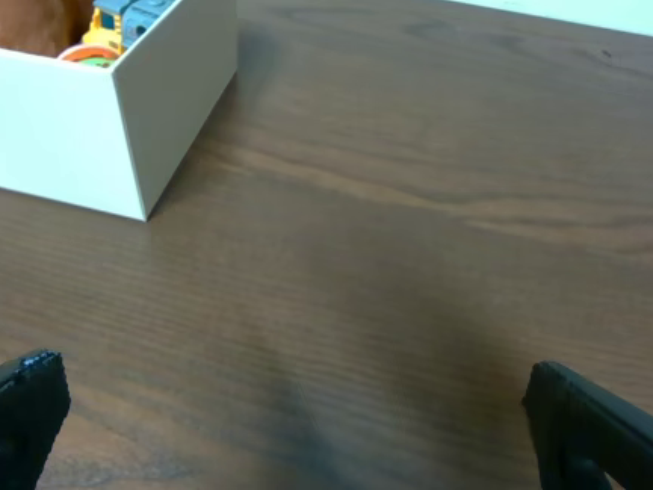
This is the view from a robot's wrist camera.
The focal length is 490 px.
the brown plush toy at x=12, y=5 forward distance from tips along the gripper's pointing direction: 28 cm
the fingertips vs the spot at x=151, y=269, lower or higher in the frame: lower
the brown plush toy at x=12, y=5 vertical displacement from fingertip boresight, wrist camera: 6 cm up
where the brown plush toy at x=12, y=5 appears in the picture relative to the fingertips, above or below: above
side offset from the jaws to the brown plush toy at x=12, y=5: 19 cm to the left
